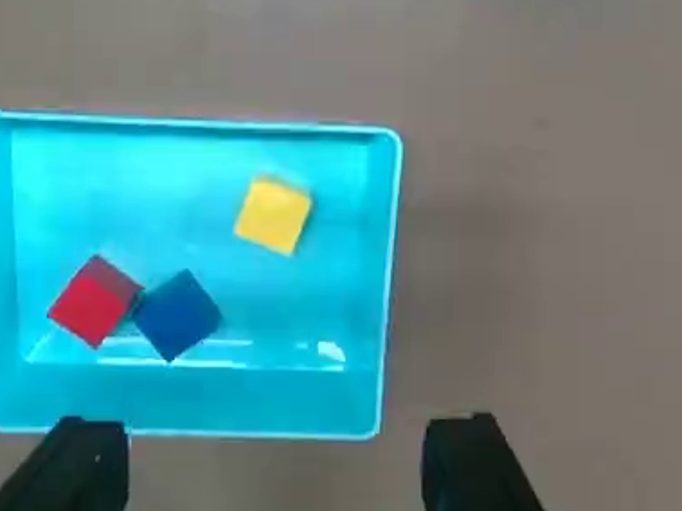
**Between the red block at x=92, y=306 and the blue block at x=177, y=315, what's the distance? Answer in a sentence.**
Going straight from the red block at x=92, y=306 to the blue block at x=177, y=315 covers 0.067 meters.

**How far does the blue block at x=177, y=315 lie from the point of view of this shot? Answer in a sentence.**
The blue block at x=177, y=315 is at a depth of 0.568 meters.

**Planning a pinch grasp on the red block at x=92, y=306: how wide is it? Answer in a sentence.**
The red block at x=92, y=306 is approximately 0.049 meters in width.

